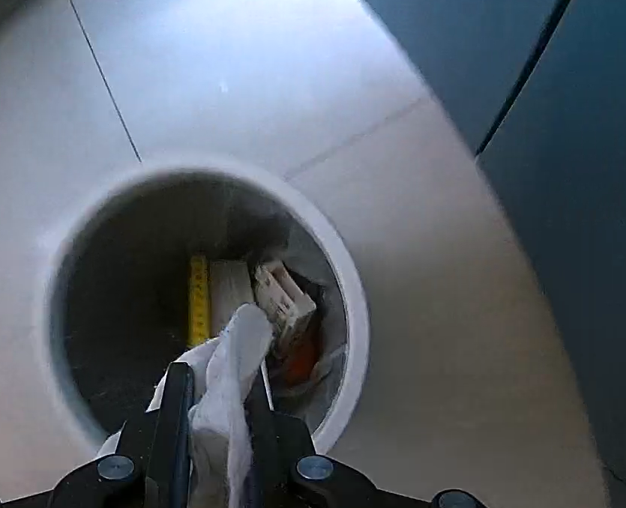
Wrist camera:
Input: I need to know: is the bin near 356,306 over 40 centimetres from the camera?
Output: no
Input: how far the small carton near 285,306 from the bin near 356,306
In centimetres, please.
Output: 15.5 centimetres or so.
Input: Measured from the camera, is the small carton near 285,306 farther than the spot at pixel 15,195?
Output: no
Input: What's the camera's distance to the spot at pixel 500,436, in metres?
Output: Estimated at 0.464 metres.
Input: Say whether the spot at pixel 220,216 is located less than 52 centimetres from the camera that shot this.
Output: yes
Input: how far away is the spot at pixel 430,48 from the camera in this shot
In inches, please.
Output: That's 15.6 inches.
